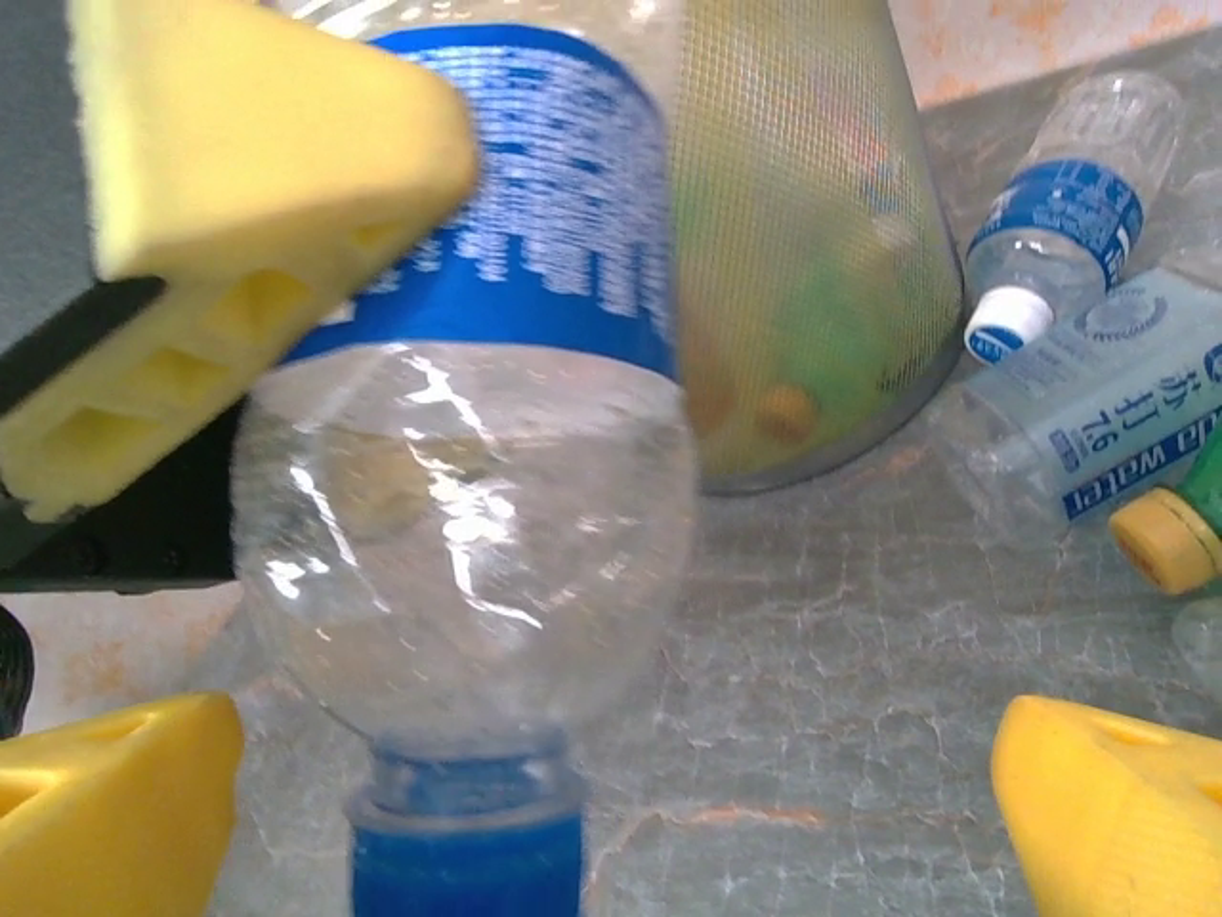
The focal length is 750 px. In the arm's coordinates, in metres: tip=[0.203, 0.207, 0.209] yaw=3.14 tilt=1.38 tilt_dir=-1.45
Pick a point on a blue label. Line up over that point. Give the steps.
Blue label: at (1075, 199)
Where the gripper would land: (621, 733)
Gap right in the image ≈ 0.149 m
Gap up in the image ≈ 0.266 m
Image right, in the arm's axes = (cos(yaw), sin(yaw)) = (cos(3.14), sin(3.14)) = (-1.000, 0.002)
Image up, in the arm's axes = (-sin(yaw), cos(yaw)) = (-0.002, -1.000)
Move = gap right · image right + gap up · image up = 0.149 · (-1.000, 0.002) + 0.266 · (-0.002, -1.000) = (-0.150, -0.266) m
Target = tip + move = (0.203, 0.207) + (-0.150, -0.266) = (0.053, -0.059) m
Distance to move = √((-0.150)² + (-0.266)²) = 0.305 m
Lined up before the move (within 0.02 m)? 0.305 ≥ 0.02, so no
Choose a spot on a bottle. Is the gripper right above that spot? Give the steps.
Bottle: at (1058, 234)
Where the gripper would land: (621, 733)
Gap right in the image ≈ 0.135 m
Gap up in the image ≈ 0.253 m
Image right, in the arm's axes = (cos(yaw), sin(yaw)) = (cos(3.14), sin(3.14)) = (-1.000, 0.002)
Image up, in the arm's axes = (-sin(yaw), cos(yaw)) = (-0.002, -1.000)
Move = gap right · image right + gap up · image up = 0.135 · (-1.000, 0.002) + 0.253 · (-0.002, -1.000) = (-0.136, -0.253) m
Target = tip + move = (0.203, 0.207) + (-0.136, -0.253) = (0.067, -0.046) m
Distance to move = √((-0.136)² + (-0.253)²) = 0.287 m
Lined up (within 0.02 m)? 0.287 ≥ 0.02, so no
